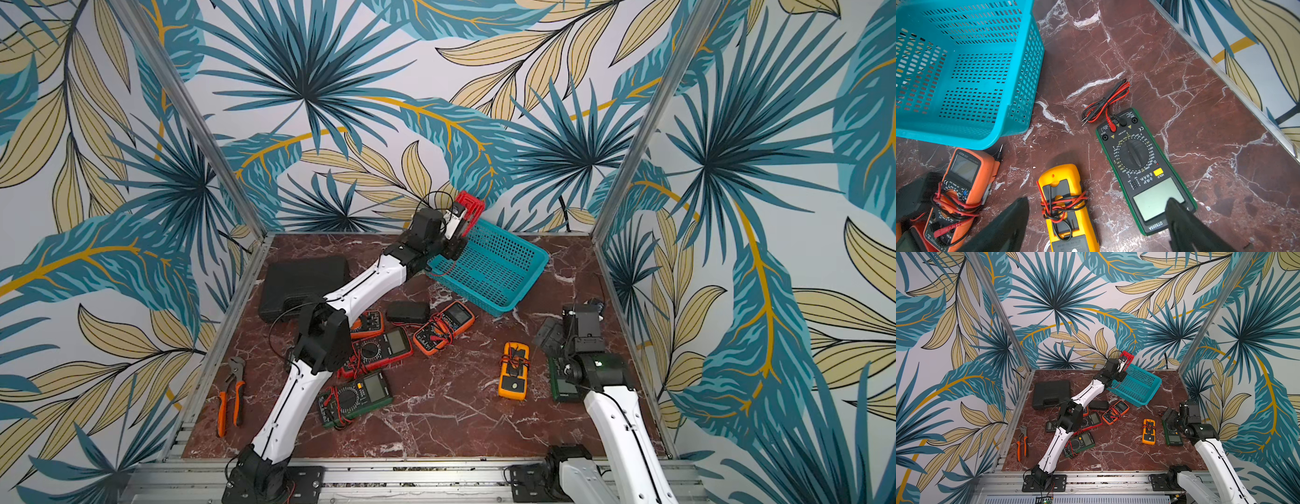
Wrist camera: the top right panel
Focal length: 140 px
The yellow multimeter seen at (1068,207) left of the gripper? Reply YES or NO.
YES

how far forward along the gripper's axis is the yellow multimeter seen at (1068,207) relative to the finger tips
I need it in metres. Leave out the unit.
0.075

